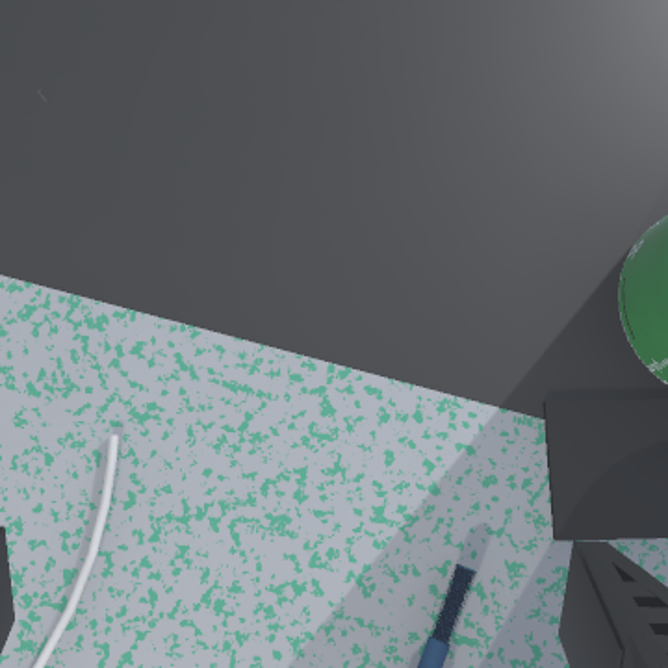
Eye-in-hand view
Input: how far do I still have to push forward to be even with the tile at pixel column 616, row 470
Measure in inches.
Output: 7.0 in
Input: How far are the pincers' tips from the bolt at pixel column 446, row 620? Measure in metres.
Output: 0.192 m
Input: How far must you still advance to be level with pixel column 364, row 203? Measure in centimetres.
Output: 23.2 cm
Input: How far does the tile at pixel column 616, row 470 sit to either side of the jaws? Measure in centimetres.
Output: Right 11.5 cm
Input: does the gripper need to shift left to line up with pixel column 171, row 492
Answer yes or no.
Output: Yes
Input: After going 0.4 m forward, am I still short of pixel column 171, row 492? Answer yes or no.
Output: No
